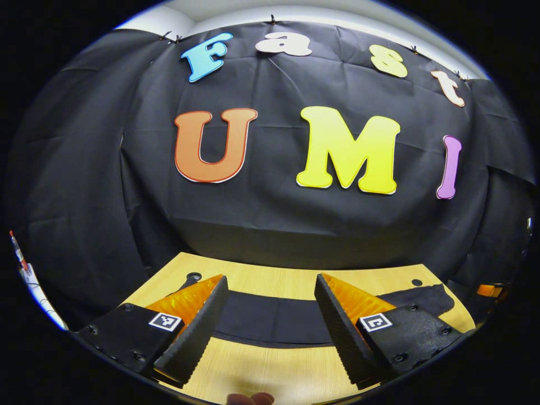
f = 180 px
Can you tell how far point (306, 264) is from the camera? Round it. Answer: 24 inches.
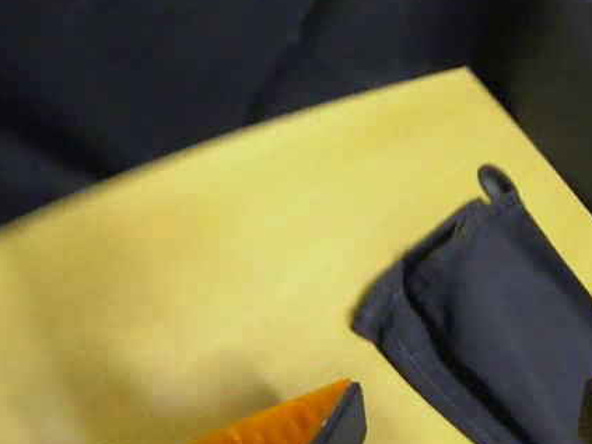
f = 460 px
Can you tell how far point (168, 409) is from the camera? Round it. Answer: 9 inches.
